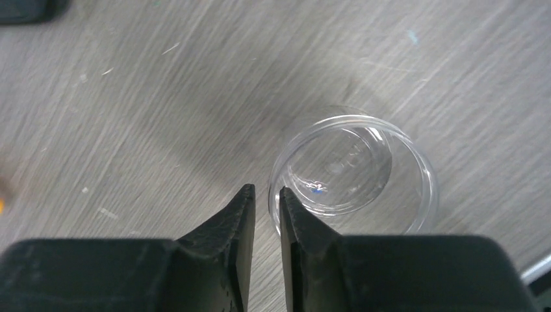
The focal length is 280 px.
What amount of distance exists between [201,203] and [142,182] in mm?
47

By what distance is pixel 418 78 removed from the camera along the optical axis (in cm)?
17.4

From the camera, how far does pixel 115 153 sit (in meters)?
0.206

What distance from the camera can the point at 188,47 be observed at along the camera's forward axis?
7.07 inches

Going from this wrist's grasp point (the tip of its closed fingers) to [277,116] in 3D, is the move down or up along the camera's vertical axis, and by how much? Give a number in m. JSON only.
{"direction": "up", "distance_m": 0.047}

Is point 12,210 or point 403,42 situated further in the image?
point 12,210

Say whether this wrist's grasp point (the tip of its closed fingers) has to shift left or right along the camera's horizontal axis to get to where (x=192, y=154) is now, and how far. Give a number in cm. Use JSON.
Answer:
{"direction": "left", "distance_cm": 5.4}

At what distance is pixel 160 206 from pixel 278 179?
0.311ft

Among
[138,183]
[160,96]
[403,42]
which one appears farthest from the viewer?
[138,183]

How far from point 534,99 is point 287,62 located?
15.5 cm

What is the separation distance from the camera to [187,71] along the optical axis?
0.605 ft

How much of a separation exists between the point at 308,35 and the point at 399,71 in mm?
61

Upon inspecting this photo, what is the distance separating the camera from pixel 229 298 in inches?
2.48

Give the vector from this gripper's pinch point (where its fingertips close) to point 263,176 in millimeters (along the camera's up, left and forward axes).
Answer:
(6, 3, 53)

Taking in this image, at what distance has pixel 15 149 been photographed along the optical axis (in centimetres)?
21.2

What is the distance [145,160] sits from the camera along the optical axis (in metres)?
0.206

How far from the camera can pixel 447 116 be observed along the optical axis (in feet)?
0.590

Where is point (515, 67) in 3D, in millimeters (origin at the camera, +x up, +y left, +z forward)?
(55, -147, 168)

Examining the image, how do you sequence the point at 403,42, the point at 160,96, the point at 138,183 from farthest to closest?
the point at 138,183
the point at 160,96
the point at 403,42

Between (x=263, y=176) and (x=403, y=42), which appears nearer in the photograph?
(x=403, y=42)

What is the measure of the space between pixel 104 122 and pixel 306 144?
14.5 cm

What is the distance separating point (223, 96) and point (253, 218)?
0.095m

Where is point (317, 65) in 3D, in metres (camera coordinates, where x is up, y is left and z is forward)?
(0.059, -0.029, 0.177)

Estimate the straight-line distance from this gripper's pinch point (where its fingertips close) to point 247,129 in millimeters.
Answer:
60

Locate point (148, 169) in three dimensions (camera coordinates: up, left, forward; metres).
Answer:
(-0.008, 0.092, 0.208)

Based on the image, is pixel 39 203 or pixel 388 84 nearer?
pixel 388 84

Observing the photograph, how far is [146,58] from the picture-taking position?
184 millimetres
